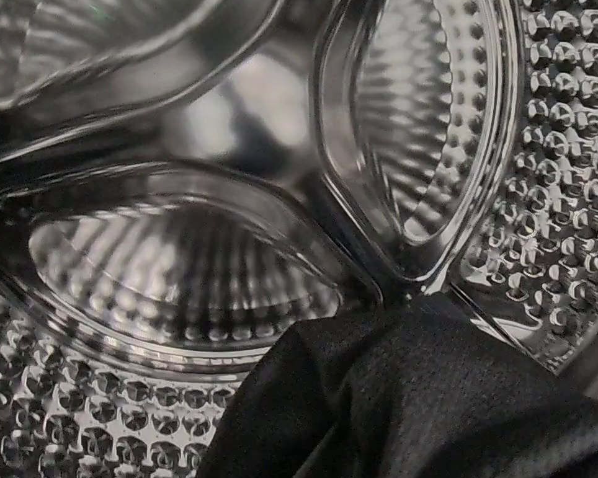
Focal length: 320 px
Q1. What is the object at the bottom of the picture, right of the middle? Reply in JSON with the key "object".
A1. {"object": "cloth"}

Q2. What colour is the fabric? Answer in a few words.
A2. Black or very dark grey.

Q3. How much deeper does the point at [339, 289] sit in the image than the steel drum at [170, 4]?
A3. approx. 5.7 in

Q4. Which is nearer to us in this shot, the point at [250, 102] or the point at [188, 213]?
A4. the point at [250, 102]

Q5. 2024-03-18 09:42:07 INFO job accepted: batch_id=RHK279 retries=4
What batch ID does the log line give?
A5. RHK279

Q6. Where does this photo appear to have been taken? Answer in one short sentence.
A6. It was taken inside the metal drum of a washing machine or dryer.

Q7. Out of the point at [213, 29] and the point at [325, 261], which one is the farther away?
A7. the point at [325, 261]

